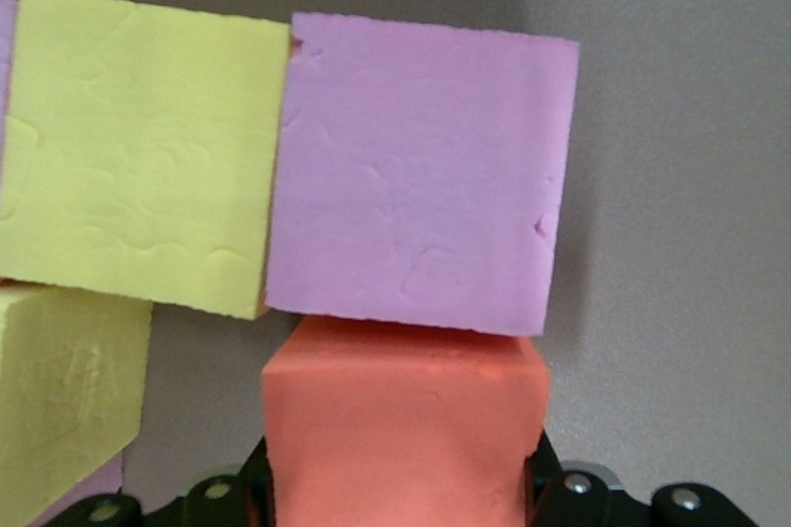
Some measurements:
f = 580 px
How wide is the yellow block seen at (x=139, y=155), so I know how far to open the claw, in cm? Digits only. 5.8
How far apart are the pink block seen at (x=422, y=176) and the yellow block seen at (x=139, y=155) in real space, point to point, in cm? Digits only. 6.0
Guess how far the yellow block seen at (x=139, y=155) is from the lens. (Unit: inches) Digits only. 4.8
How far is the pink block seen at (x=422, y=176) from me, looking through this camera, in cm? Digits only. 12.0
